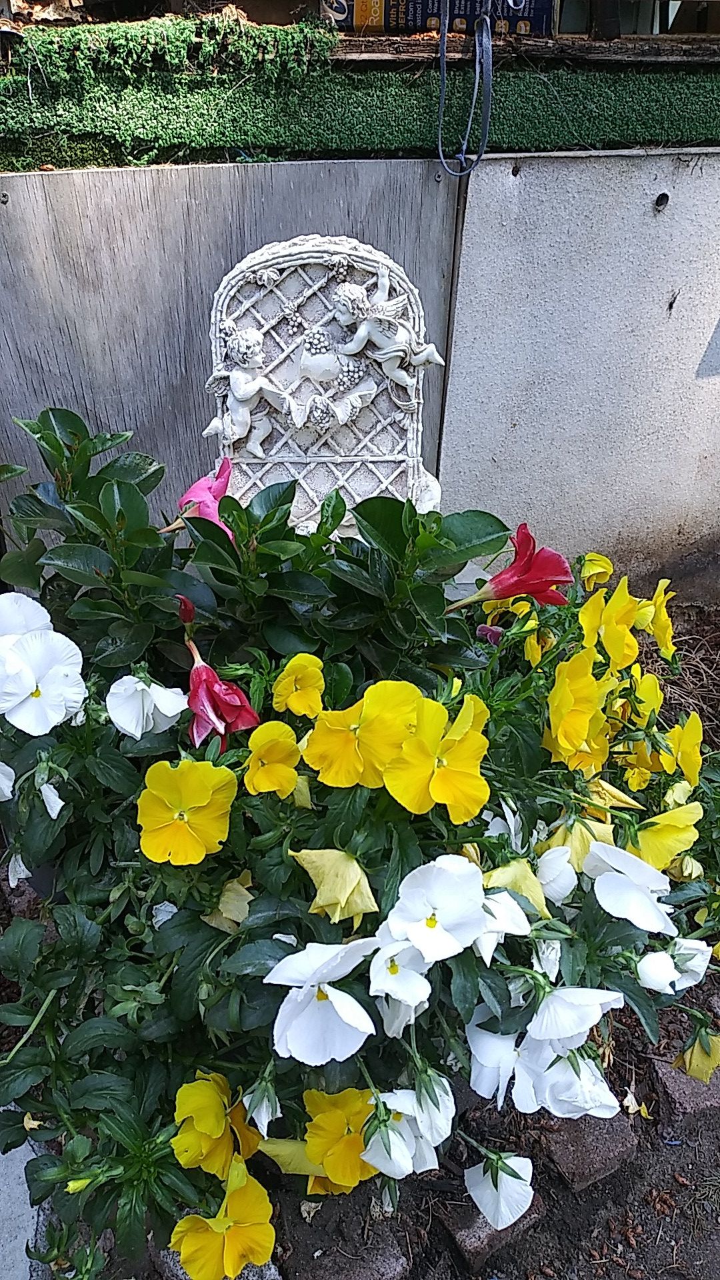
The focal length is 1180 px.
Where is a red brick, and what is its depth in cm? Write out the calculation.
Position in the image: (591, 1149)
Endpoints: (553, 1160), (635, 1135)
Span in pixels = √((635 - 553)² + (1160 - 1135)²) = 86 px
Physical span ≈ 7.6 cm
Depth = focal length · physical span / span in pixels = 1180 · 7.6 / 86 = 104.3 cm
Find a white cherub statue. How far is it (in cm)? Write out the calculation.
Position in the image: (383, 332)
Endpoints: (346, 283), (414, 401)
Span in pixels = √((414 - 346)² + (401 - 283)²) = 136 px
Physical span ≈ 14.3 cm
Depth = focal length · physical span / span in pixels = 1180 · 14.3 / 136 = 124.1 cm
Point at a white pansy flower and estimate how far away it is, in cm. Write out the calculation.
Position in the image: (321, 1004)
Endpoints: (311, 1065), (328, 944)
Span in pixels = √((328 - 311)² + (1065 - 944)²) = 122 px
Physical span ≈ 6.6 cm
Depth = focal length · physical span / span in pixels = 1180 · 6.6 / 122 = 63.8 cm
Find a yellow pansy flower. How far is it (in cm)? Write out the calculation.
Position in the image: (442, 762)
Endpoints: (427, 812), (467, 695)
Span in pixels = √((467 - 427)² + (812 - 695)²) = 124 px
Physical span ≈ 6.8 cm
Depth = focal length · physical span / span in pixels = 1180 · 6.8 / 124 = 64.7 cm
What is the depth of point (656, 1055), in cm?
116.3
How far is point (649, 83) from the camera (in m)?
1.570
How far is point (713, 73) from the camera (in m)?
1.609
